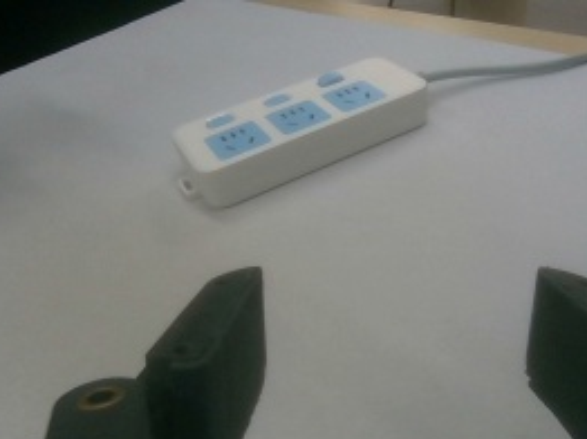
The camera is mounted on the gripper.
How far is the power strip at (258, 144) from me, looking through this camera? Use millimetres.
290
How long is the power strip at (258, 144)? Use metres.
0.161
